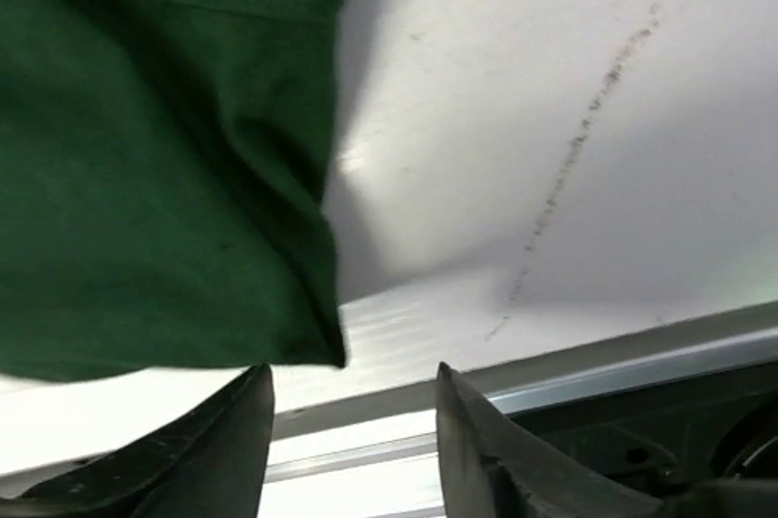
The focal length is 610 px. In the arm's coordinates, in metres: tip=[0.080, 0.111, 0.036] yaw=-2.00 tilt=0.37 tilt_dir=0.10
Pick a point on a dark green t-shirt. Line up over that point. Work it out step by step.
Dark green t-shirt: pixel (69, 171)
Going straight down, the gripper lands at: (379, 309)
Offset right in the picture ≈ -0.078 m
Offset up in the picture ≈ 0.043 m
Picture right, in the arm's axes = (cos(yaw), sin(yaw)) = (cos(-2.00), sin(-2.00)) = (-0.416, -0.909)
Picture up, in the arm's axes = (-sin(yaw), cos(yaw)) = (0.909, -0.416)
Move = offset right * picture right + offset up * picture up = -0.078 * (-0.416, -0.909) + 0.043 * (0.909, -0.416) = (0.072, 0.053) m
New position = tip + move = (0.080, 0.111) + (0.072, 0.053) = (0.152, 0.164) m
Distance to move = sqrt(0.072^2 + 0.053^2) = 0.089 m
Lined up before moving (within 0.02 m)? 0.089 >= 0.02, so no
